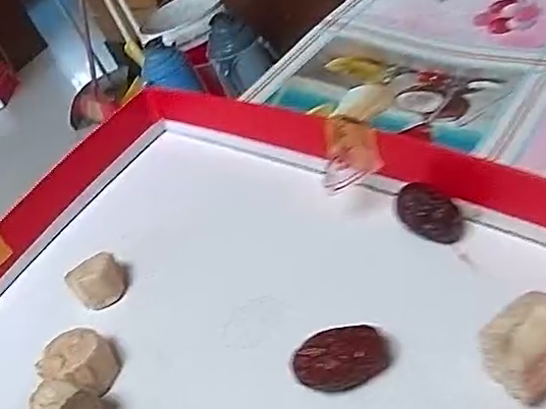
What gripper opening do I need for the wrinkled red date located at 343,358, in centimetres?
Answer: 2.0
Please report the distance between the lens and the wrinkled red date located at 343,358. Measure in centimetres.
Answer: 19.1
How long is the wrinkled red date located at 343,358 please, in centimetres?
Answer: 3.1
